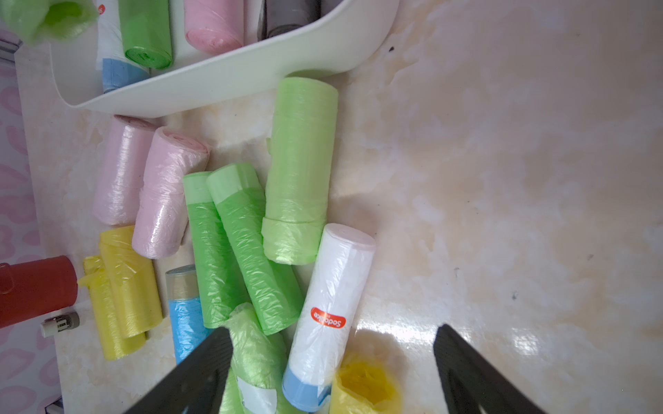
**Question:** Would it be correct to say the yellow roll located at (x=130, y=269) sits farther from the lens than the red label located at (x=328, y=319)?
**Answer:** Yes.

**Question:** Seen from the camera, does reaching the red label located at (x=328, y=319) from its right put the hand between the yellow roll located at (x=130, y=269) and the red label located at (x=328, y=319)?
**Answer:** No.

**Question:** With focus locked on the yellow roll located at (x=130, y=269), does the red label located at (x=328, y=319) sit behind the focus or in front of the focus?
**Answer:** In front of the focus.

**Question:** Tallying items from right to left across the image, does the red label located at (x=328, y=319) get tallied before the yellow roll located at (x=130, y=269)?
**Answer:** Yes.

